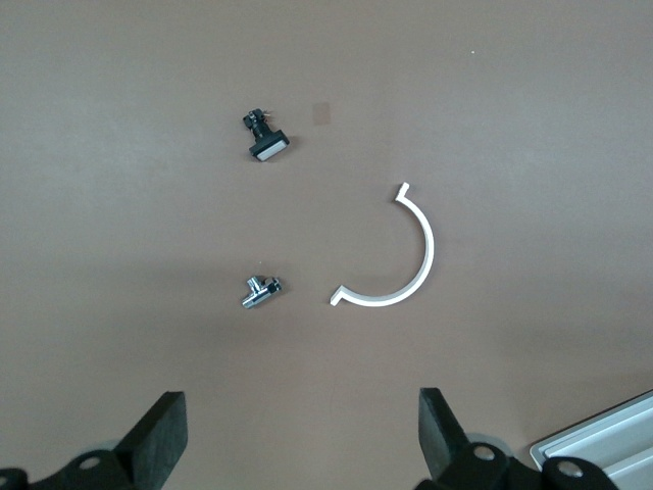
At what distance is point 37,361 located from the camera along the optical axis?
604 millimetres

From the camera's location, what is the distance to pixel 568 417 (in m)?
0.569

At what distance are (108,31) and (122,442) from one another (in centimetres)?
60.7

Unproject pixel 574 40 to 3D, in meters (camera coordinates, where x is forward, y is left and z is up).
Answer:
(0.510, -0.319, 0.272)

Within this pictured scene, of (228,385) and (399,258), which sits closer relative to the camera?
(399,258)

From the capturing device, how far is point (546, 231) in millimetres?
540

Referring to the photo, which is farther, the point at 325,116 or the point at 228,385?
the point at 228,385

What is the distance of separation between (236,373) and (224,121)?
0.364m

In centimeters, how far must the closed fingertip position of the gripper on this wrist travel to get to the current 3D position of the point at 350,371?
43.2

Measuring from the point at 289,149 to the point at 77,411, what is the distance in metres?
0.521

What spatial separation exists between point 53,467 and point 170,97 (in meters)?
0.602

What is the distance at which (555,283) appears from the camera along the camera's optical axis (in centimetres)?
54.7

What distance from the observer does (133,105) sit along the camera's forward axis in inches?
21.69

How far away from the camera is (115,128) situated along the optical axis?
55.6 cm

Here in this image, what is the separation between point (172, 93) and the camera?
54.6cm

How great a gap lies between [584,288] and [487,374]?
7.09 inches

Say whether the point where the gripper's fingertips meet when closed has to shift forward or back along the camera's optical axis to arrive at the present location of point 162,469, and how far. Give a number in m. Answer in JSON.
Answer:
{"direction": "back", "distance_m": 0.035}

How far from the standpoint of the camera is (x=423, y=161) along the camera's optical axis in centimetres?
53.8

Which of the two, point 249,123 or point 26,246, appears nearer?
point 249,123

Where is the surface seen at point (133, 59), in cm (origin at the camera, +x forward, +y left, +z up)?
(54.4, 27.3, 26.3)

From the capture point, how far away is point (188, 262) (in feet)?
1.881

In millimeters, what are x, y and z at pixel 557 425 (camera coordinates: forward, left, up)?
(571, -332, -256)

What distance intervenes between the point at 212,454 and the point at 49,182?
0.475 metres

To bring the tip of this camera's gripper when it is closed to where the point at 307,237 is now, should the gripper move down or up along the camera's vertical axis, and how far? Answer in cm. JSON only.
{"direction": "up", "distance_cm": 7.9}

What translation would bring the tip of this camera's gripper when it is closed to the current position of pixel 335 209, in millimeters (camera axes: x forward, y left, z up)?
(388, -18, 117)

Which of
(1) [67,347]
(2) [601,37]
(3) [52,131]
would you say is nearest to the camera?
(2) [601,37]

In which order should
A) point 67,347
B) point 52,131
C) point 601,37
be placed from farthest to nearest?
point 67,347 → point 52,131 → point 601,37
